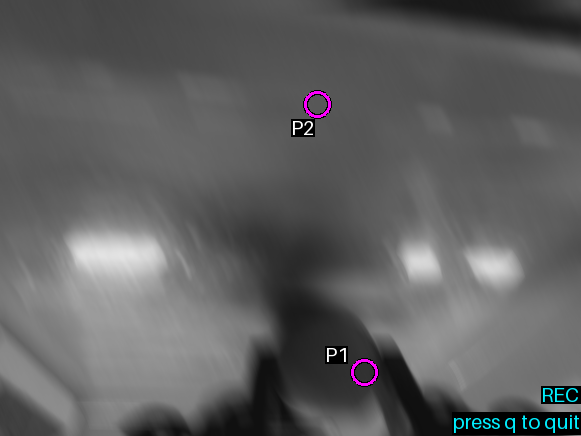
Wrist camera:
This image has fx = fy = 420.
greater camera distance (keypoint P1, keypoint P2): Keypoint P1
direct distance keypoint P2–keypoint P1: 88 mm
